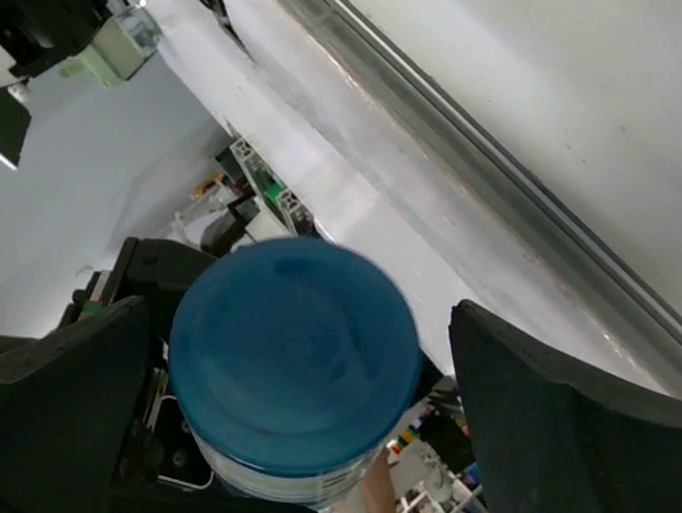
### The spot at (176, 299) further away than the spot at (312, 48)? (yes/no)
no

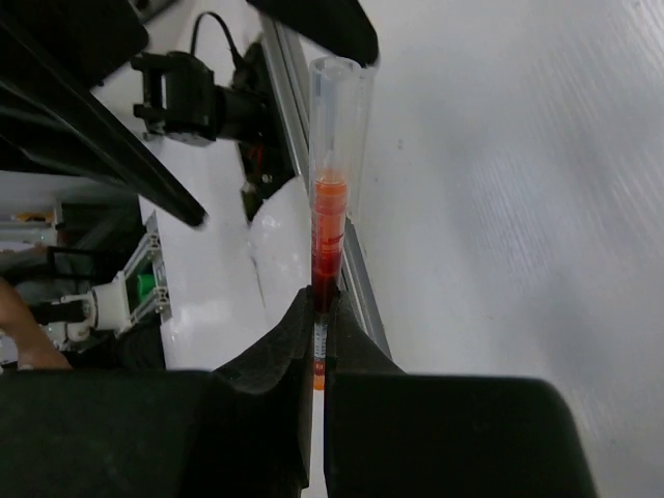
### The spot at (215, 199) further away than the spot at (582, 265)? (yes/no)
yes

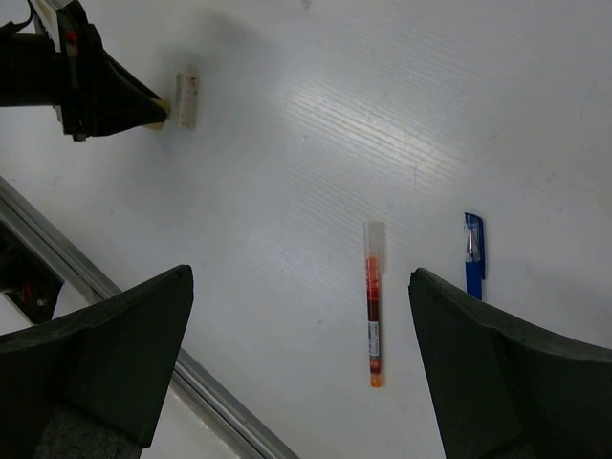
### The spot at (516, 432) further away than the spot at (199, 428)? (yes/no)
no

